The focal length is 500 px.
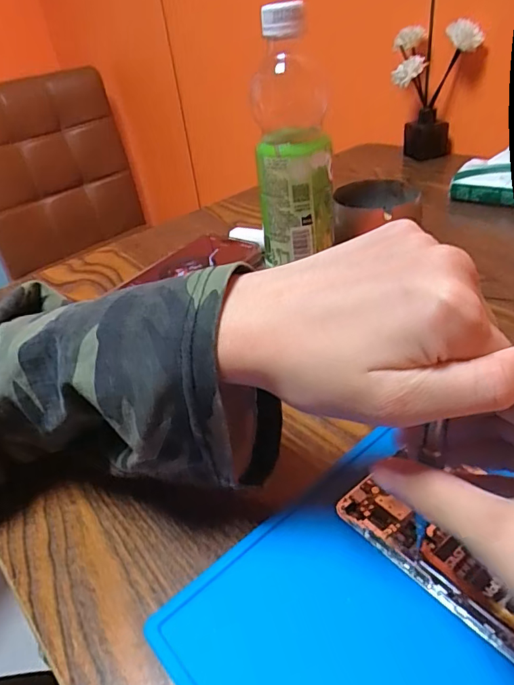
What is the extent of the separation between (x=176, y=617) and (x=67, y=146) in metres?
1.288

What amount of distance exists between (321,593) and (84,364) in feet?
0.474

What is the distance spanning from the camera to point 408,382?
0.155m

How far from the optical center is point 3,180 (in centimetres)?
123.2

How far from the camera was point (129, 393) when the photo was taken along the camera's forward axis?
20.3 cm

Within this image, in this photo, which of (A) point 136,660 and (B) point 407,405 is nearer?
(B) point 407,405

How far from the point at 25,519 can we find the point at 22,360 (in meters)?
0.101

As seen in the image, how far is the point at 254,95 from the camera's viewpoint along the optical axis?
0.377 metres

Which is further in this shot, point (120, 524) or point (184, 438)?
point (120, 524)

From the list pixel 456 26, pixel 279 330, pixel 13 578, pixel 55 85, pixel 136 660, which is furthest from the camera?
pixel 55 85

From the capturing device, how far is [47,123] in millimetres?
1209

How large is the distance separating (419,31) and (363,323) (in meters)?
0.662

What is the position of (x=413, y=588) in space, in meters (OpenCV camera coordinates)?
(0.067, 0.106, 0.214)

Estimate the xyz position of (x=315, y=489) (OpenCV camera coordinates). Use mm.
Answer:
(31, 78, 266)

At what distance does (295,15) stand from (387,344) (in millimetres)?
288

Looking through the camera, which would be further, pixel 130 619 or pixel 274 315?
pixel 130 619

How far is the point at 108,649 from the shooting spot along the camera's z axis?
0.212m

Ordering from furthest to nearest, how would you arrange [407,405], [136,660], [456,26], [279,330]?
[456,26], [136,660], [279,330], [407,405]

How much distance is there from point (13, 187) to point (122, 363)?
125.1 centimetres

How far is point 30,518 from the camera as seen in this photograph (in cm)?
27.2

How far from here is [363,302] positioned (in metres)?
0.163

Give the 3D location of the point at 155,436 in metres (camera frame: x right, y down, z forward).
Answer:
(-0.042, 0.039, 0.205)

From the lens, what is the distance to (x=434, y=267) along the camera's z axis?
0.155m
